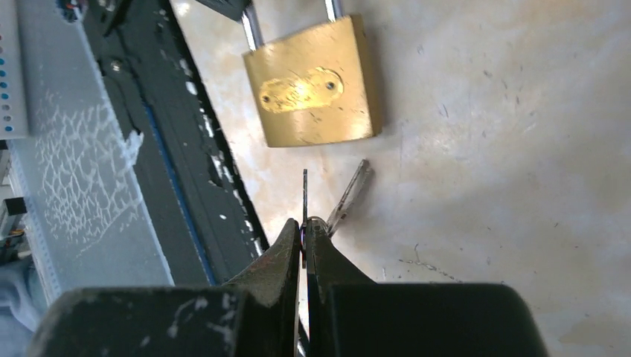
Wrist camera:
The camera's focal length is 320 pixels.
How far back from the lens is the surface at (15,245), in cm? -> 61.7
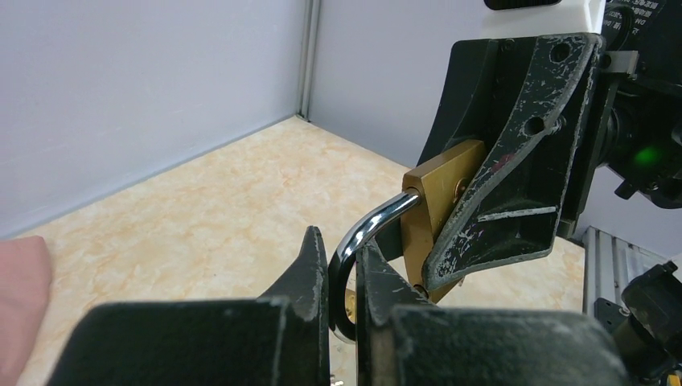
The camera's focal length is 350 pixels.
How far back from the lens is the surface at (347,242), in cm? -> 12.0
